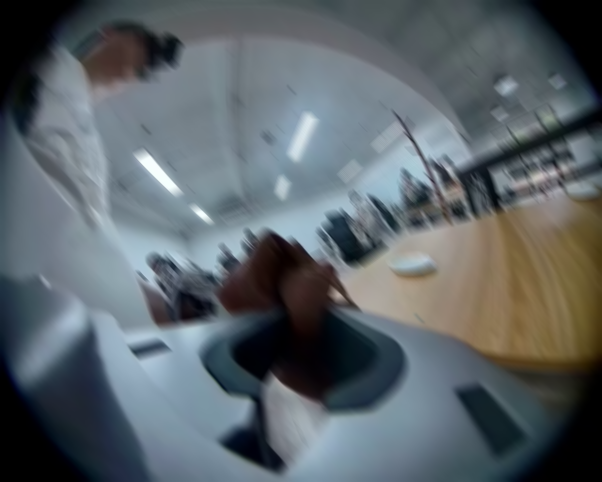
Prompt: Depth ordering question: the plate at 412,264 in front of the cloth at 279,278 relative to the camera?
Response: Nope

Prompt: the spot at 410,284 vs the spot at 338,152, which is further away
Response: Seen from the camera, of the spot at 410,284 and the spot at 338,152 the further one is the spot at 338,152.

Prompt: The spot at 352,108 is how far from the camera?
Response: Along the camera's viewing axis, the spot at 352,108 is 2.84 m out.

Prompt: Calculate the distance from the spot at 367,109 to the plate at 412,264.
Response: The real-world distance between the spot at 367,109 and the plate at 412,264 is approximately 4.61 m.

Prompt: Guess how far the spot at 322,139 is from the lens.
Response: From where the picture was taken, the spot at 322,139 is about 3.82 m away.

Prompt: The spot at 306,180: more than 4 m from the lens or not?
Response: Yep

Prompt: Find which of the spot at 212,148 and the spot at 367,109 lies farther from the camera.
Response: Of the spot at 212,148 and the spot at 367,109, the more distant from the viewpoint is the spot at 367,109.

